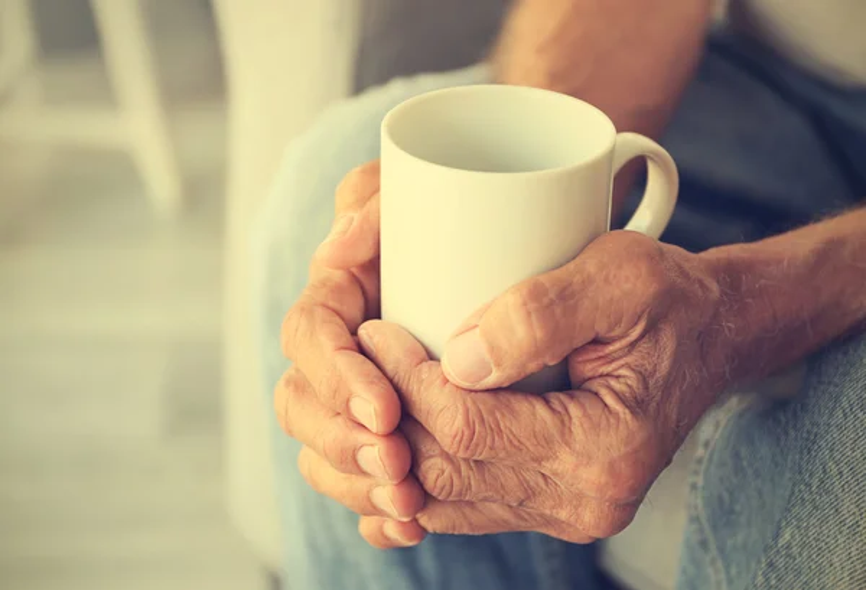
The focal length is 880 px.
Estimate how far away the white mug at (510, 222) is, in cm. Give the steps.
Endpoints: (380, 202), (676, 202)
Actual span ≈ 13.6 cm
Span in pixels = 676 - 380 = 296 px
Distance = focal length × actual span / span in pixels = 880 × 13.6 / 296 = 40.4 cm
